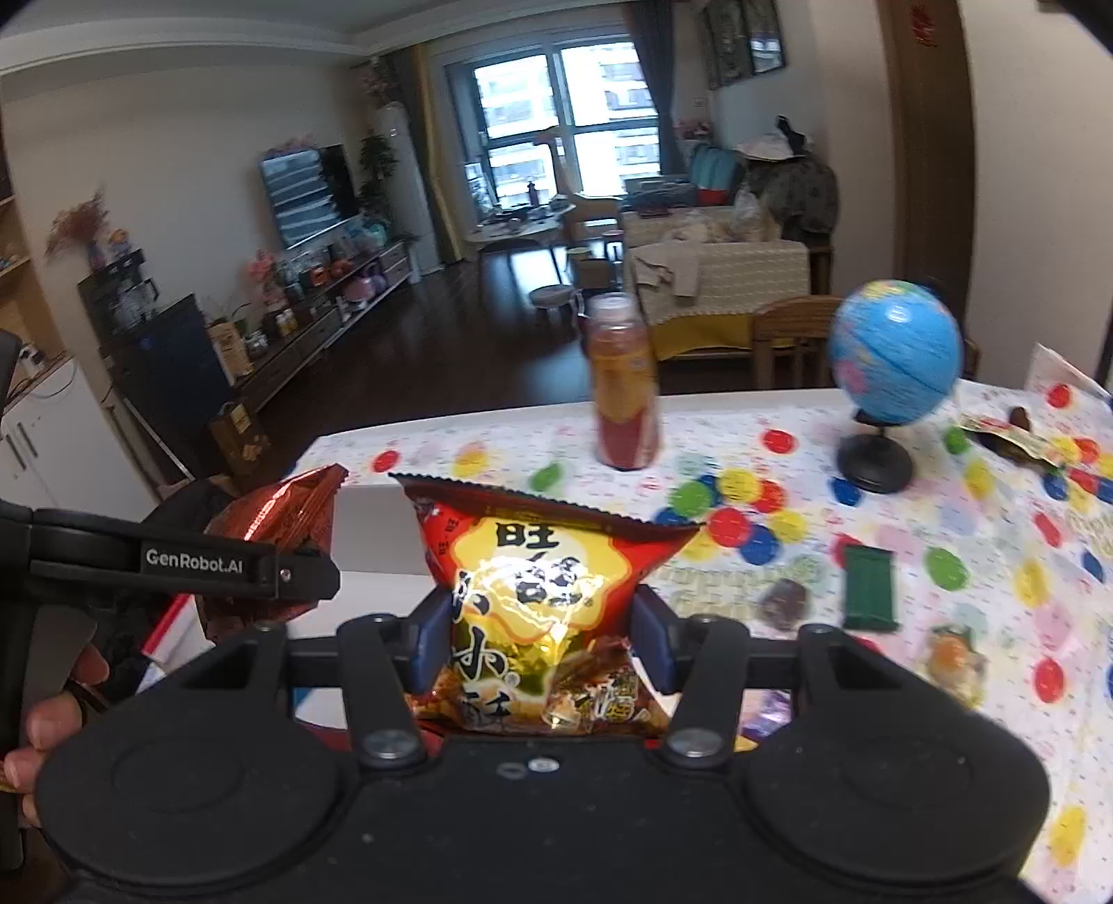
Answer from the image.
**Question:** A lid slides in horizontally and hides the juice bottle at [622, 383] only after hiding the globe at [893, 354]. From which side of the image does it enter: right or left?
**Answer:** right

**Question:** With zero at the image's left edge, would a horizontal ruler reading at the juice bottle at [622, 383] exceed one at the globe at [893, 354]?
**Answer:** no

